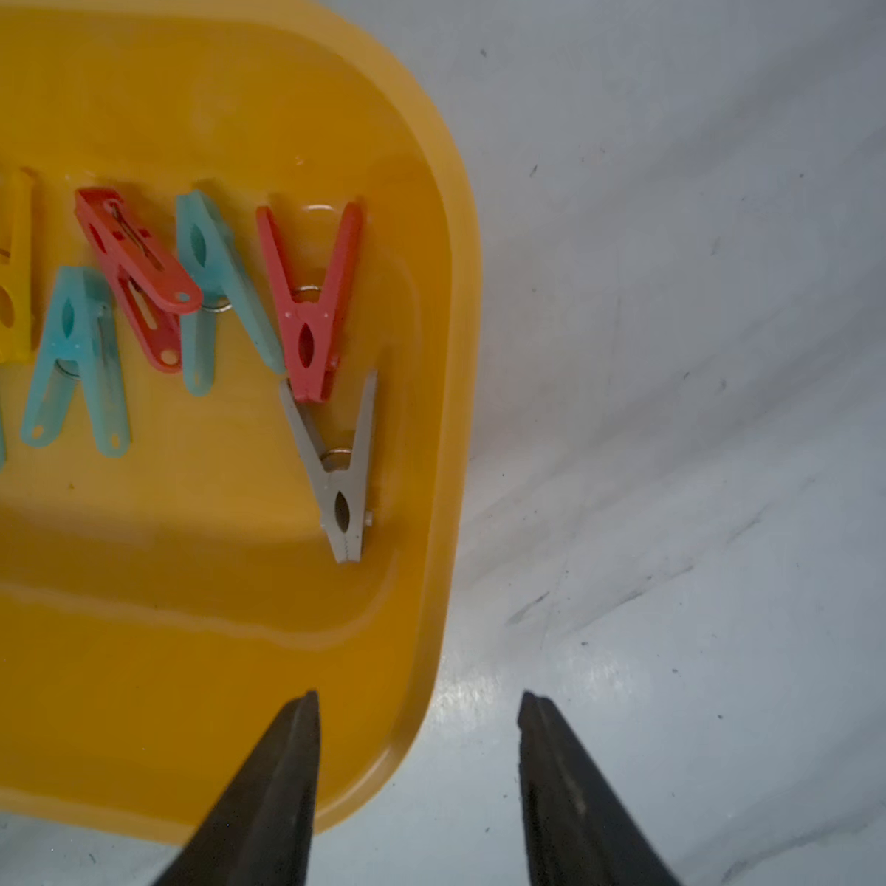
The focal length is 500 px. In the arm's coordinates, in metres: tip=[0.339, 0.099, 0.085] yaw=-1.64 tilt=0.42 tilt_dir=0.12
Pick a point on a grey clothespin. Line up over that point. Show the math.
Grey clothespin: at (341, 487)
Where the gripper would land: (428, 709)
Error right in the picture: about -0.031 m
Error up in the picture: about 0.035 m
Picture right, in the arm's axes = (cos(yaw), sin(yaw)) = (cos(-1.64), sin(-1.64)) = (-0.069, -0.998)
Picture up, in the arm's axes = (-sin(yaw), cos(yaw)) = (0.998, -0.069)
Move = error right * picture right + error up * picture up = -0.031 * (-0.069, -0.998) + 0.035 * (0.998, -0.069) = (0.037, 0.029) m
Target = tip + move = (0.339, 0.099) + (0.037, 0.029) = (0.376, 0.128) m
Distance to move = sqrt(0.037^2 + 0.029^2) = 0.047 m
Lined up to begin with (within 0.02 m)? 0.047 >= 0.02, so no
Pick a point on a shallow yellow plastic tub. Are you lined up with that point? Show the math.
Shallow yellow plastic tub: at (40, 641)
Where the gripper would land: (428, 709)
Error right in the picture: about -0.129 m
Error up in the picture: about -0.013 m, after correcting for the viewing angle (in raw pixels, the point is above the landing spot)
Picture right, in the arm's axes = (cos(yaw), sin(yaw)) = (cos(-1.64), sin(-1.64)) = (-0.069, -0.998)
Picture up, in the arm's axes = (-sin(yaw), cos(yaw)) = (0.998, -0.069)
Move = error right * picture right + error up * picture up = -0.129 * (-0.069, -0.998) + (-0.013) * (0.998, -0.069) = (-0.004, 0.130) m
Target = tip + move = (0.339, 0.099) + (-0.004, 0.130) = (0.335, 0.229) m
Distance to move = sqrt((-0.004)^2 + 0.130^2) = 0.130 m
Lined up (within 0.02 m)? 0.130 >= 0.02, so no
